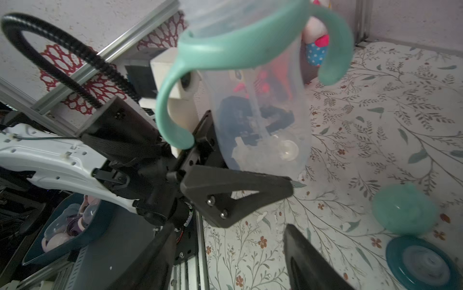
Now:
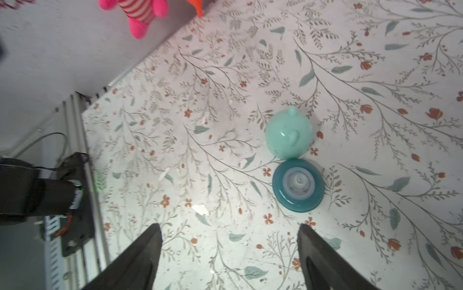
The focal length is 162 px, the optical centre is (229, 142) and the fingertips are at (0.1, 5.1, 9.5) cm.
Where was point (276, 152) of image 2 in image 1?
[390, 224]
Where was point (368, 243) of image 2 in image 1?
out of view
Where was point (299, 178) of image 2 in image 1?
[432, 258]
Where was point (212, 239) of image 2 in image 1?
out of view
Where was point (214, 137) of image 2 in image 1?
[311, 194]
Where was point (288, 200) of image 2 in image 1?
[412, 281]
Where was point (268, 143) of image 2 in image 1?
[377, 212]
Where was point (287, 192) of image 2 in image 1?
[411, 272]
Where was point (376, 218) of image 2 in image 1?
out of view
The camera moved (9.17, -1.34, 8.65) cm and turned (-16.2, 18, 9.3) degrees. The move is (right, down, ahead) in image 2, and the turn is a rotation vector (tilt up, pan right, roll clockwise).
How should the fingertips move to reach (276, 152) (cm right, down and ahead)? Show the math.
Same point in image 1: (390, 224)
Lens distortion: small
Without the rotation = (390, 224) rotated by (16.2, -18, -9.3) degrees = (309, 146)
Disparity in x = 309 - 276 = 33 px
Pixels from centre = 309 - 229 = 80 px
Depth = (focal length * move right - pixels from centre * move ahead) / disparity = (162 * 9.17 - 80 * 8.65) / 33 = (1485.54 - 692) / 33 = 793.54 / 33 = 24.0 cm
Right of the camera = (x - centre x) * depth / focal length = (276 - 229) * 24.0 / 162 = 7.0 cm
Down from the camera = (y - centre y) * depth / focal length = (152 - 142) * 24.0 / 162 = 1.5 cm
Offset = (right, down, depth) - fingertips = (7.0, 1.5, 24.0) - (0.1, 5.1, 9.5) = (6.9, -3.6, 14.5) cm
Between the fingers? no
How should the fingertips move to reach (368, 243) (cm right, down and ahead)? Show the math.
Same point in image 1: out of view, so can't triangulate
Depth by eye: about 19.3 cm
Right of the camera: about 16.6 cm
Down from the camera: about 11.3 cm
Offset = (right, down, depth) - fingertips = (16.6, 11.3, 19.3) - (0.1, 5.1, 9.5) = (16.5, 6.2, 9.8) cm
Between the fingers? no
